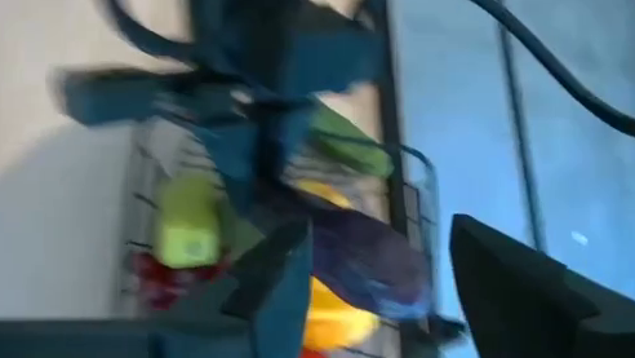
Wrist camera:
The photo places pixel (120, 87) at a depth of 0.6 feet.
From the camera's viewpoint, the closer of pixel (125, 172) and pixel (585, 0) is pixel (125, 172).
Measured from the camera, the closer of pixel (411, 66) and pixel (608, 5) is pixel (411, 66).
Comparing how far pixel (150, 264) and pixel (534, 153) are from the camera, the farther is pixel (534, 153).
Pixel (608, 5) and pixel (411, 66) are 5.0 feet apart.
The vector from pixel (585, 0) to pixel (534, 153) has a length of 3.4 feet.
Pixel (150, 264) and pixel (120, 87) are 0.5 feet apart.
